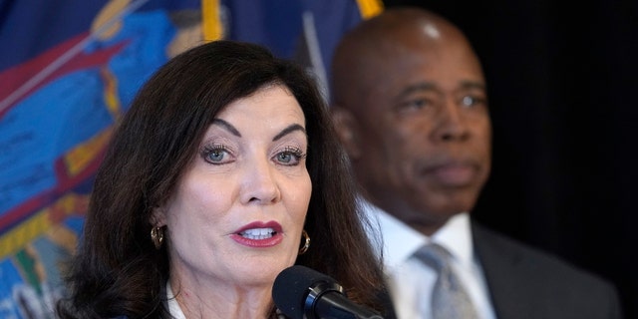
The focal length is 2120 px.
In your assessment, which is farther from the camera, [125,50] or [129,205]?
[125,50]

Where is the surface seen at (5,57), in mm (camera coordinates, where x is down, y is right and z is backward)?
(-218, -670, -4525)

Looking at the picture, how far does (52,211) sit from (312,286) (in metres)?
1.67

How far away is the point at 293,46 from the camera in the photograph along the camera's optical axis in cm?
517

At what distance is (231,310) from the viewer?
3673 millimetres

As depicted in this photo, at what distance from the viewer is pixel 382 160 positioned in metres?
5.19

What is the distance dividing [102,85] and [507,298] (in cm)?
112

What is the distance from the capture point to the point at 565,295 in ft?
16.8

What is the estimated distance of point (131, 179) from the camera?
11.8ft

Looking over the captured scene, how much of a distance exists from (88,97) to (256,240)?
1.20 m

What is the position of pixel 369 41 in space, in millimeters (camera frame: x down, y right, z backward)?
(-295, 126, -5285)

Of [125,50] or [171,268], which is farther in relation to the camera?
[125,50]

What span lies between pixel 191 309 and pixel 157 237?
0.14 m

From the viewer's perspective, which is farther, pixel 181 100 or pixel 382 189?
pixel 382 189

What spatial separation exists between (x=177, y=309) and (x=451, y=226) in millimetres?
1636

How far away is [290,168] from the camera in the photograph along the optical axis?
3.68m

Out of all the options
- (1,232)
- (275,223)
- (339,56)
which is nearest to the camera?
(275,223)

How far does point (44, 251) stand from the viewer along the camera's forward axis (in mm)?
4558

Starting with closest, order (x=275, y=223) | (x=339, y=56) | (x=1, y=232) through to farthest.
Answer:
1. (x=275, y=223)
2. (x=1, y=232)
3. (x=339, y=56)

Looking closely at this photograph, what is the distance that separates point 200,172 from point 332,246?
50cm

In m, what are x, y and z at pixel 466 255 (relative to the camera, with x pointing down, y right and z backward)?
(0.24, 0.36, -5.18)

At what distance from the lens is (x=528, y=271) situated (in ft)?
17.1

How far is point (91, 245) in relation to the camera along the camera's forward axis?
12.4ft
